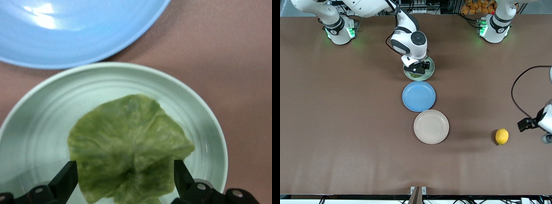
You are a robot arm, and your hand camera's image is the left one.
With respect to the gripper tips, the lateral displacement of the pale green round plate near column 38, row 123 is 73 millimeters left.
The arm's lateral step to align the jaws with the wrinkly green lettuce leaf near column 127, row 146 is 2 millimeters right.
